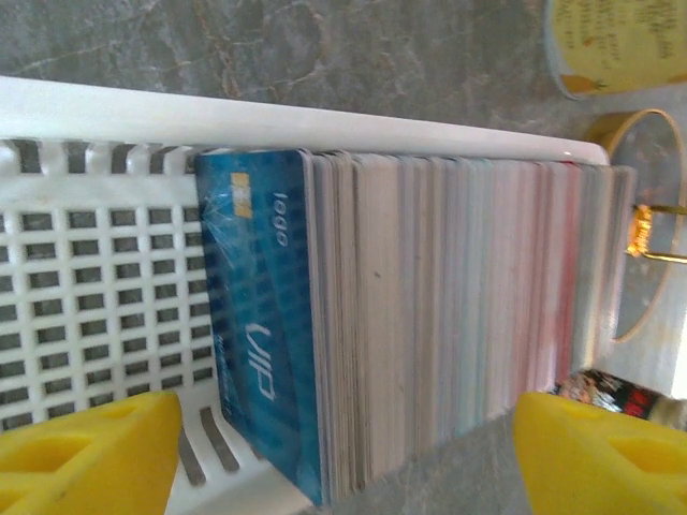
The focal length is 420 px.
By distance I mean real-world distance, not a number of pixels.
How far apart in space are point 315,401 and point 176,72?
9.7 centimetres

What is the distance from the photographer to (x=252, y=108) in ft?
0.29

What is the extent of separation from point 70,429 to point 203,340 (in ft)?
0.20

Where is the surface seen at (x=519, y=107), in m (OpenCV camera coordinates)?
(0.087, -0.074, 0.211)

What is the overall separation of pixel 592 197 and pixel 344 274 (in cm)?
11.3

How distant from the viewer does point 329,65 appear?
0.14 metres

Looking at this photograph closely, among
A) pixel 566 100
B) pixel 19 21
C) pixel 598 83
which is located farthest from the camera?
pixel 566 100

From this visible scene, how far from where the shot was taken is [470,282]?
0.12 meters

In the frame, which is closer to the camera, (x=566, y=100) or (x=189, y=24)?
(x=189, y=24)

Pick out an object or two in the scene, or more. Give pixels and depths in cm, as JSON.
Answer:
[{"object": "credit cards", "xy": [429, 321], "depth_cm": 11.1}]

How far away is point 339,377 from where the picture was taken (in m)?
0.10

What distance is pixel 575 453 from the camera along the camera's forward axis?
71 millimetres

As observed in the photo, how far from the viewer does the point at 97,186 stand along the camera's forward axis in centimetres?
10.9

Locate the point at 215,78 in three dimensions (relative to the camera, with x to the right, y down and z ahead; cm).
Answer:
(-3.9, -5.2, 12.4)

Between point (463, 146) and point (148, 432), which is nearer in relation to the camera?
point (148, 432)

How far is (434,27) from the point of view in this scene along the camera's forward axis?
6.69 inches

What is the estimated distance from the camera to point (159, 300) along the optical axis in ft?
0.40

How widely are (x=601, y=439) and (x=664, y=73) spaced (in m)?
0.20
